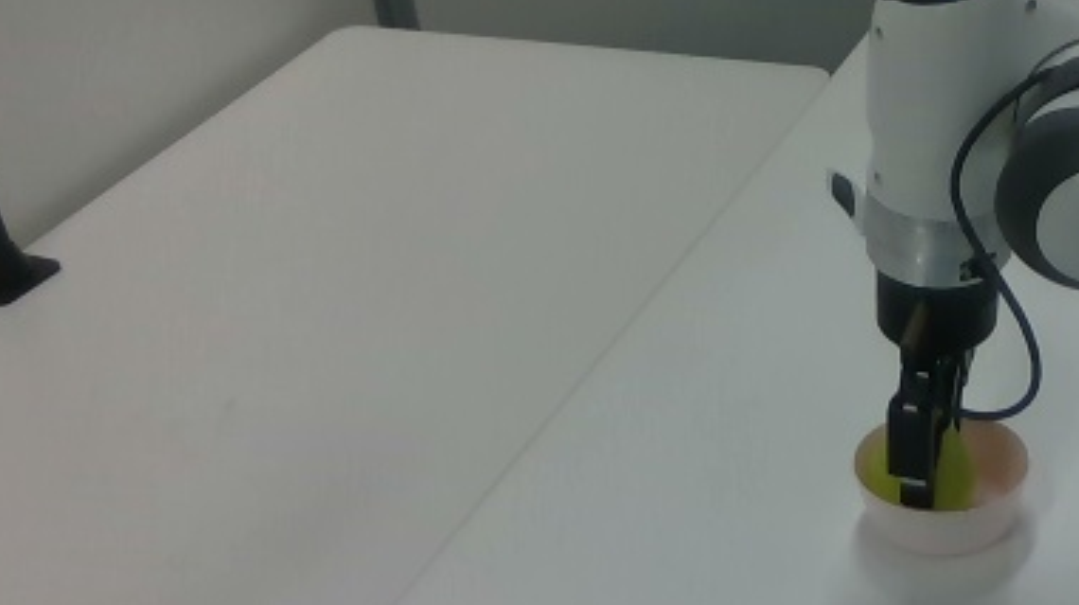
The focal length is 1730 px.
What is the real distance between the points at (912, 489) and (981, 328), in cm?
12.1
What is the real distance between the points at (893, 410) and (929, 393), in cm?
2.9
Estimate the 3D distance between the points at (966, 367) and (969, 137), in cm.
20.9
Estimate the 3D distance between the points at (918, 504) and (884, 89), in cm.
28.6
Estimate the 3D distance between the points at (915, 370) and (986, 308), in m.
0.057
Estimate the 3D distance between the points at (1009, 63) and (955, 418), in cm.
30.3
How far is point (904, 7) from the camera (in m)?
0.890
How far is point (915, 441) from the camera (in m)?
1.034
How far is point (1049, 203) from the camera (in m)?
0.844
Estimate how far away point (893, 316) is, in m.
1.023
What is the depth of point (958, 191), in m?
0.947
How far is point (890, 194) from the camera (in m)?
0.961
